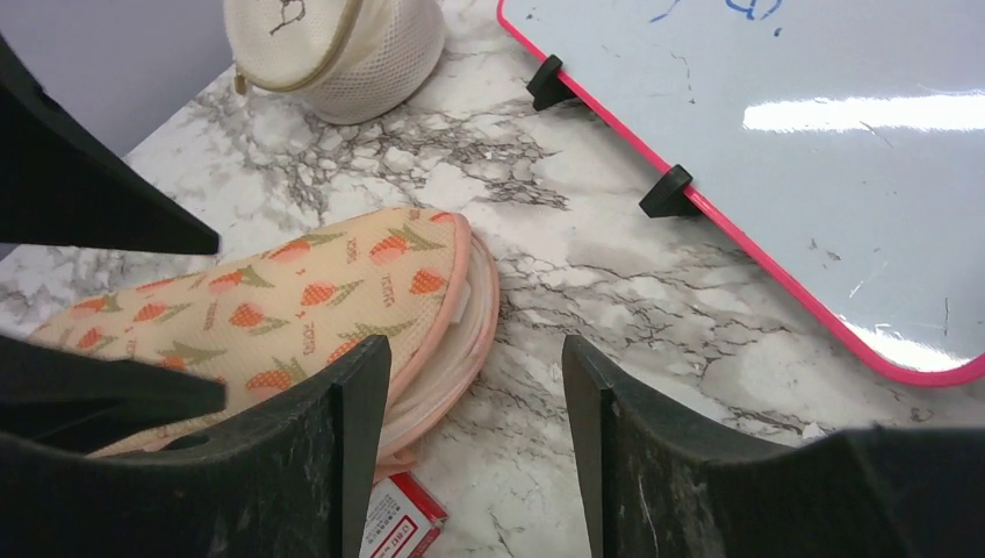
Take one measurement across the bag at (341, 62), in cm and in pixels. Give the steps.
True size ~ 17.8 cm
Opposite edges: (235, 62), (436, 62)
Apparent size = 436 - 235 = 201 px
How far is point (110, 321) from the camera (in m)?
0.33
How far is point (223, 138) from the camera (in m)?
0.54
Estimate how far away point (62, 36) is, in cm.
55.0
